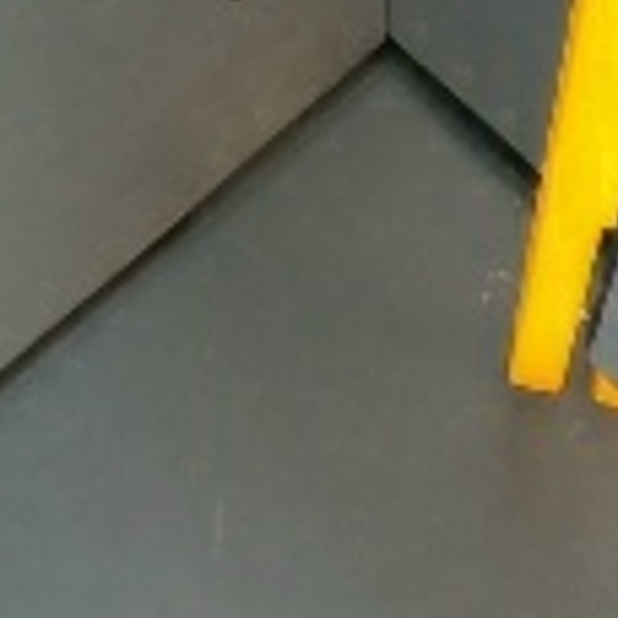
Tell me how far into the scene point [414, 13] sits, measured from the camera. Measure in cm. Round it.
Point [414, 13] sits about 40 centimeters away.
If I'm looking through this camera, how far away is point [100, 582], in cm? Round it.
Approximately 30 centimeters.
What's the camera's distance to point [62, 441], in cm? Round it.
33 centimeters or so.
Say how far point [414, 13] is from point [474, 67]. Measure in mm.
Just about 38 millimeters.
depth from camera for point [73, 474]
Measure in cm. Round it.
That's 32 centimeters.
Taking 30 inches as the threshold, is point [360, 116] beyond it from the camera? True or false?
false
